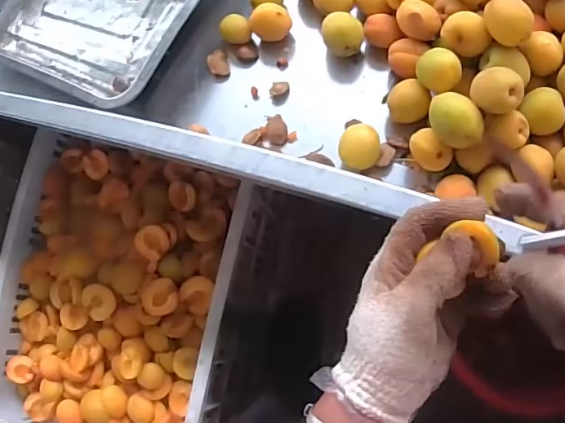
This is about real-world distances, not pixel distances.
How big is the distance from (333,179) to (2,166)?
627mm

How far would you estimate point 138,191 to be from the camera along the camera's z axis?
26.19 inches

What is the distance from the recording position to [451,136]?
1.250ft

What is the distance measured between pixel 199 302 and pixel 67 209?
0.865 feet

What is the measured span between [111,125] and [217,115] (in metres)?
0.10

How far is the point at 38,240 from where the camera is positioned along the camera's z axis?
67.7cm

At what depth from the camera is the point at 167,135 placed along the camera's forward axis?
432mm

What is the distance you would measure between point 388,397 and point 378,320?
1.94 inches

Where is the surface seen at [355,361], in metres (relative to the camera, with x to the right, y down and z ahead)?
(0.044, 0.091, 0.292)

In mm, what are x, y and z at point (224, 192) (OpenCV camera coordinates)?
(-77, -25, 671)

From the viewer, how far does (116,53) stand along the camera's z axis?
20.27 inches

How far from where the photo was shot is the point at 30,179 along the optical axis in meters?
0.67

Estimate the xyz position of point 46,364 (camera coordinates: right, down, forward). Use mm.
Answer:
(-328, 204, 613)

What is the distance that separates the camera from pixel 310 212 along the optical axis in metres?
0.90

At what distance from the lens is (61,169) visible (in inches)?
28.30

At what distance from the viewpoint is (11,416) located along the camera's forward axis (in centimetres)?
60.3
